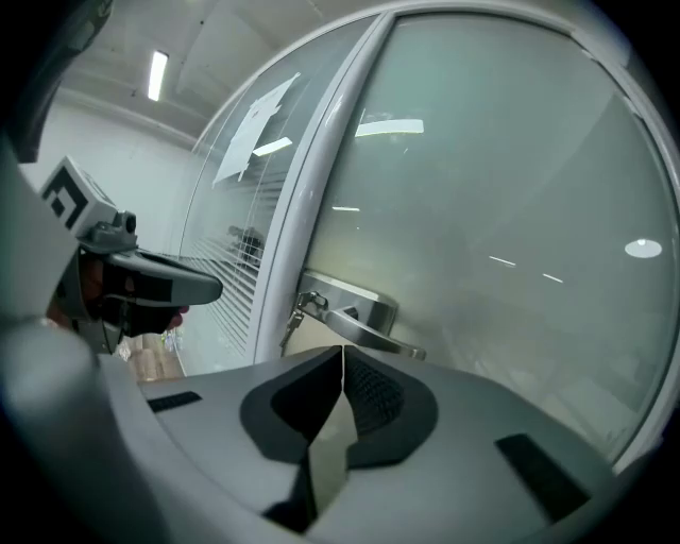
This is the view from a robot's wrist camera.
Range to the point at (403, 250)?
In this image, the depth of the point at (403, 250) is roughly 8.7in.
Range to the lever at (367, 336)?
In this image, the depth of the lever at (367, 336) is roughly 6.6in.
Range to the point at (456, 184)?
In this image, the depth of the point at (456, 184) is roughly 7.4in.
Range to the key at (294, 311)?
In this image, the depth of the key at (294, 311) is roughly 11.2in.
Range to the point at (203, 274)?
In this image, the depth of the point at (203, 274) is roughly 5.6in.
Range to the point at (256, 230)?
In this image, the depth of the point at (256, 230) is roughly 14.7in.
